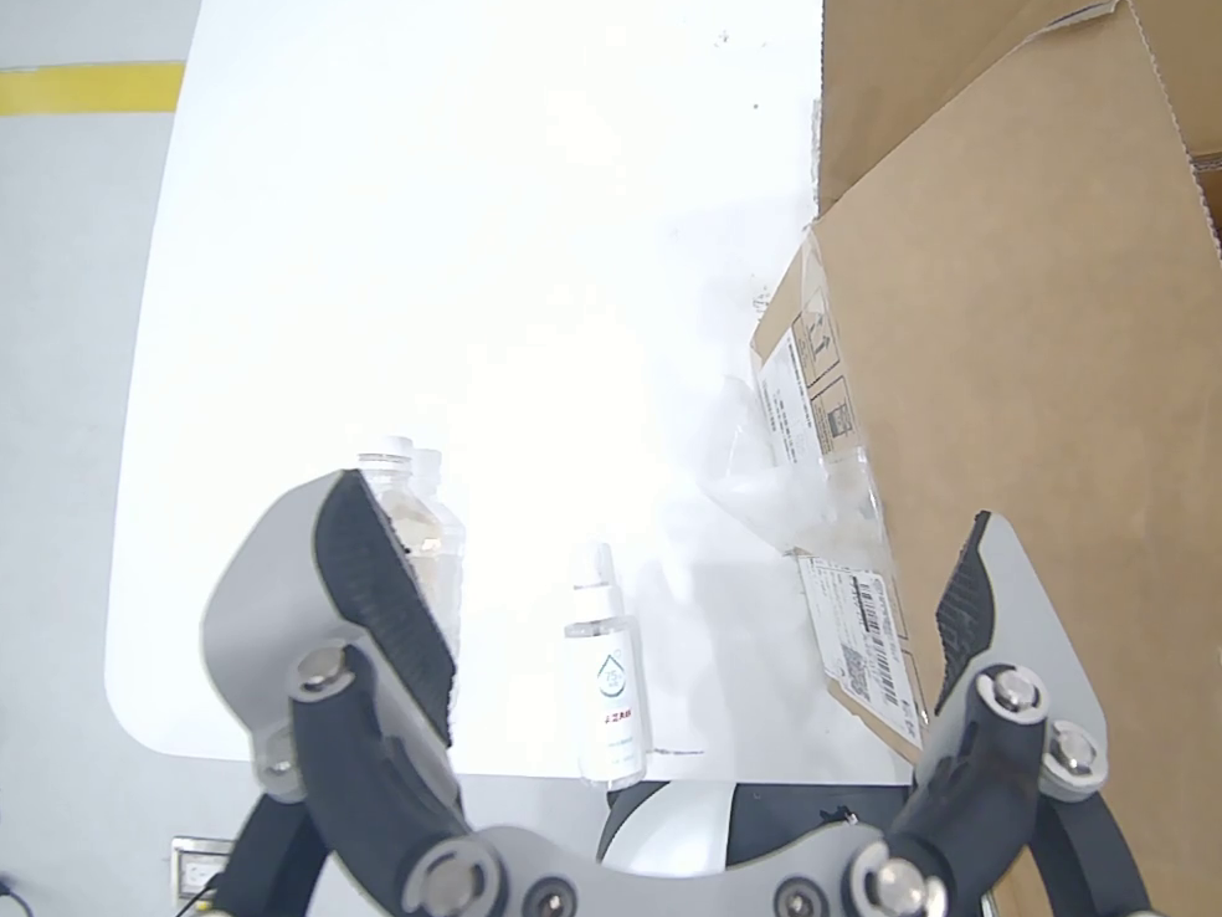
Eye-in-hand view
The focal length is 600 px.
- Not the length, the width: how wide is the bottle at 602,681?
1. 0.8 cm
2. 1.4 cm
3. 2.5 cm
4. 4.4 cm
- 4. 4.4 cm
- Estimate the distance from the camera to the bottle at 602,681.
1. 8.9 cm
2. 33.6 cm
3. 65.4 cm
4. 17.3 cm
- 2. 33.6 cm
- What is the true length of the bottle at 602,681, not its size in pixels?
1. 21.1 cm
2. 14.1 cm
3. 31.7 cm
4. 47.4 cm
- 2. 14.1 cm
